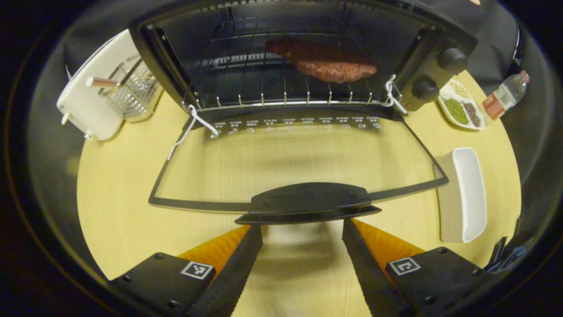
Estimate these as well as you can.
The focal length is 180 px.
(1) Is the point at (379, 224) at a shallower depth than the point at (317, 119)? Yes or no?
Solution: yes
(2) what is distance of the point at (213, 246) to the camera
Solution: 10.4 cm
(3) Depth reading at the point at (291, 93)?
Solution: 21.2 cm
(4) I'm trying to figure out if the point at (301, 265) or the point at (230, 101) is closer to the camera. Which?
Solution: the point at (301, 265)
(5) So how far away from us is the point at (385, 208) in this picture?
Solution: 19.6 cm
